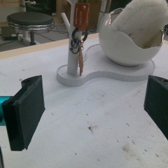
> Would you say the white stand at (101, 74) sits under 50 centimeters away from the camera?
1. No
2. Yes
2
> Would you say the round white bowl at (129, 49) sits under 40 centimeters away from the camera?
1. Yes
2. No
1
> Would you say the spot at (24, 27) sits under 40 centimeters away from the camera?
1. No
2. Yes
1
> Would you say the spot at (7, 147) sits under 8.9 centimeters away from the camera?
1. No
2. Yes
1
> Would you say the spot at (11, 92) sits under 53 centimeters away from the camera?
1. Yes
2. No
1
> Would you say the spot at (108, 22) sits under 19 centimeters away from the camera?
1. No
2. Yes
1
